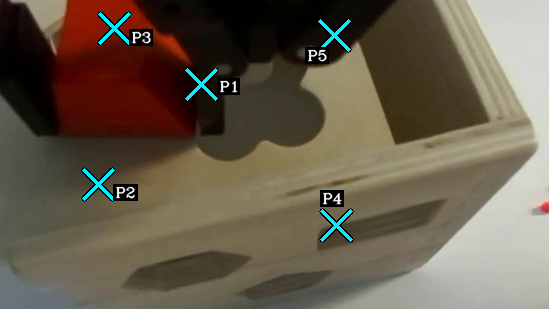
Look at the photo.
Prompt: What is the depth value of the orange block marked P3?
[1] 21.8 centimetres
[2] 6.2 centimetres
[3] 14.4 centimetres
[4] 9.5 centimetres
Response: 3

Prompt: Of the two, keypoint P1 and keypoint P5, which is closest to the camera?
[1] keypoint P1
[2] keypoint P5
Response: 2

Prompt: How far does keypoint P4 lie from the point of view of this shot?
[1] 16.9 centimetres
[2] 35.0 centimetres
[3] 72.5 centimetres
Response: 1

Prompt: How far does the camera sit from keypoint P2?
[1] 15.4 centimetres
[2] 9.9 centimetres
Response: 1

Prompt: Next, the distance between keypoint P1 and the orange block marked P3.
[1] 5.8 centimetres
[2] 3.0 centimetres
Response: 2

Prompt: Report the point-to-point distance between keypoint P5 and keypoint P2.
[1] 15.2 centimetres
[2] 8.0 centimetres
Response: 2

